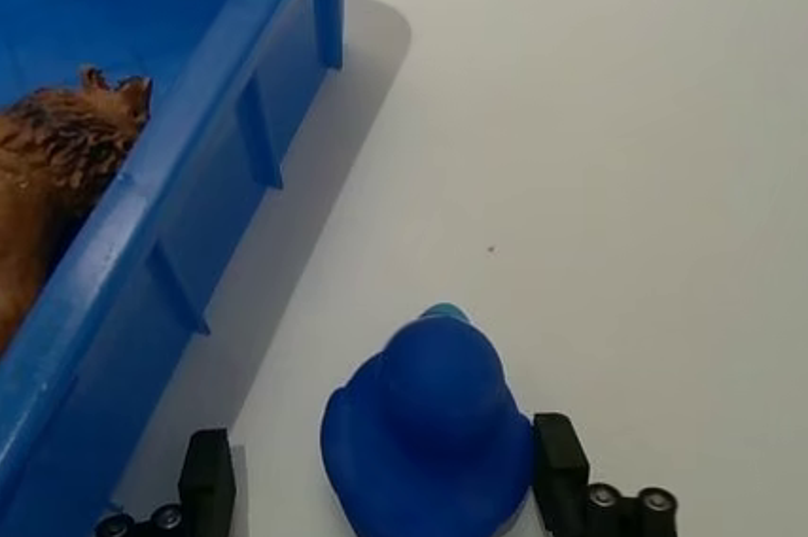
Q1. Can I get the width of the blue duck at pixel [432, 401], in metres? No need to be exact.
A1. About 0.05 metres, judging by the image.

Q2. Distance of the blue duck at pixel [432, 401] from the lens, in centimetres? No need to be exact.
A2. Its depth is about 15 centimetres.

